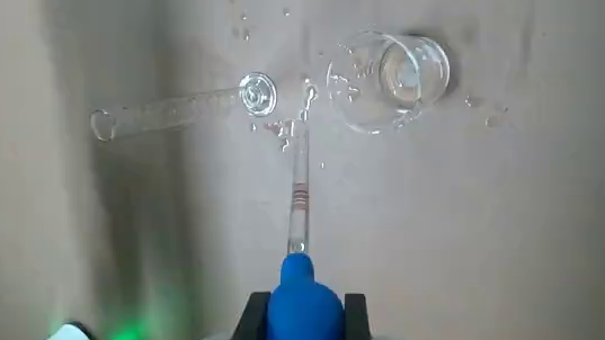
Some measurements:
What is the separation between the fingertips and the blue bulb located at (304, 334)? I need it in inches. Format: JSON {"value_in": 1.1}
